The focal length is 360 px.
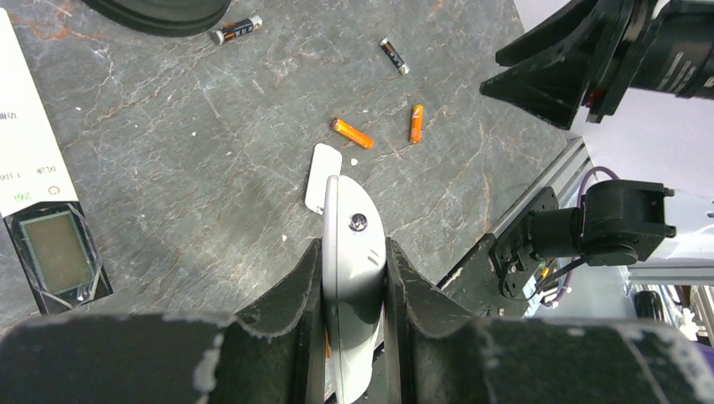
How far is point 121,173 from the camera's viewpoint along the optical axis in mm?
216

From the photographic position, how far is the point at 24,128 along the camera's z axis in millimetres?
173

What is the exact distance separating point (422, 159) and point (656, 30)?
0.216 m

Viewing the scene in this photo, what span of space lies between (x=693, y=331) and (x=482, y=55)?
0.878 metres

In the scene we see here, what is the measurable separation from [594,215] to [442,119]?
20.0cm

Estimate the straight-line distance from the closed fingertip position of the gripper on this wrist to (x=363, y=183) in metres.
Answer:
0.186

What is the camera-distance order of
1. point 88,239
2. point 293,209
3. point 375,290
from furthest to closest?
point 293,209 → point 88,239 → point 375,290

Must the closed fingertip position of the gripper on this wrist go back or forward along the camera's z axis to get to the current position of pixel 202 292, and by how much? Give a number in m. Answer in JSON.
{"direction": "forward", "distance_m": 0.084}

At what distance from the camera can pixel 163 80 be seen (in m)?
0.239

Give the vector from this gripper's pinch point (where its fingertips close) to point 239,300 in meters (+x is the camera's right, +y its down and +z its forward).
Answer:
(-0.082, 0.047, 0.098)

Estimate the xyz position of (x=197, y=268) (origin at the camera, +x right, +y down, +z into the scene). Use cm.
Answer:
(-10.7, 4.3, 23.4)

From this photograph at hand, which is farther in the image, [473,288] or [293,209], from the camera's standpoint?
[473,288]

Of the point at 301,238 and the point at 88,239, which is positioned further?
the point at 301,238

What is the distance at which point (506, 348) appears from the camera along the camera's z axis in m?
0.033

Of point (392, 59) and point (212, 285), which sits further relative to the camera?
point (392, 59)

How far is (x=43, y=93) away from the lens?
7.82 inches

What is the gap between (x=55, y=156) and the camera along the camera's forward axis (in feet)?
0.584

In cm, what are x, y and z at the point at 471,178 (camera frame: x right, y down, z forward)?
(13.3, -2.9, 44.0)

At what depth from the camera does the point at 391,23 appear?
39.4 centimetres

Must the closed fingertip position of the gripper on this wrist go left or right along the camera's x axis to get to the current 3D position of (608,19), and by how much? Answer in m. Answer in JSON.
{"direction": "right", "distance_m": 0.145}

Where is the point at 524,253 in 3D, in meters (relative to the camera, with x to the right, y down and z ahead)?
(0.206, 0.066, 0.462)

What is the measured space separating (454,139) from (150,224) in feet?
1.084

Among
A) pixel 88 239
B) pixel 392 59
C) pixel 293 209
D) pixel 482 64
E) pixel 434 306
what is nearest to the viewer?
pixel 434 306

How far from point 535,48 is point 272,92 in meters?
0.222

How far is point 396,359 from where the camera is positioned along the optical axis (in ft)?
0.284

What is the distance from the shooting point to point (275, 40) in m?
0.298
